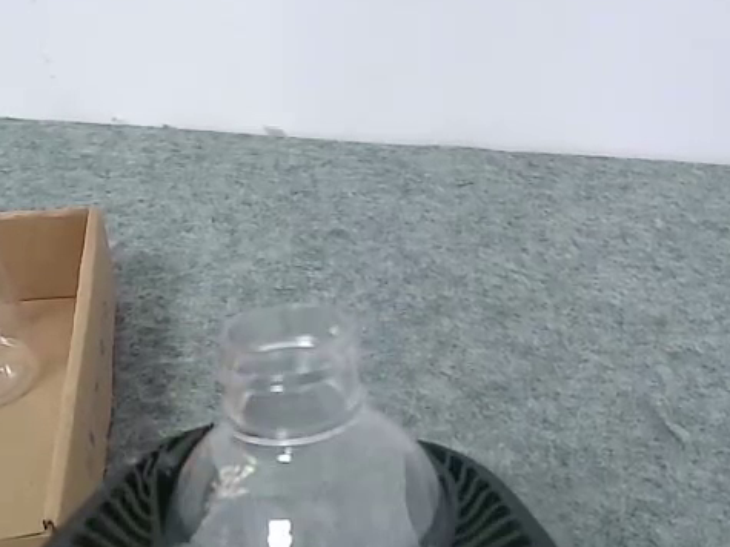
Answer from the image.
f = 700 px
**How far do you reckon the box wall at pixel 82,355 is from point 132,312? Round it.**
0.08 metres

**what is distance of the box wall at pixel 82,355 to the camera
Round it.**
0.22 metres

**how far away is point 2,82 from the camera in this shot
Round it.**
0.39 metres

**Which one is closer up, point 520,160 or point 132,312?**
Point 132,312

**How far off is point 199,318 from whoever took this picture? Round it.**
0.31 metres

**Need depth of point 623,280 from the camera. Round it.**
0.34 metres

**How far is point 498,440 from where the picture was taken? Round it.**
0.27 metres

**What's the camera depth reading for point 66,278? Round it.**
0.29 metres

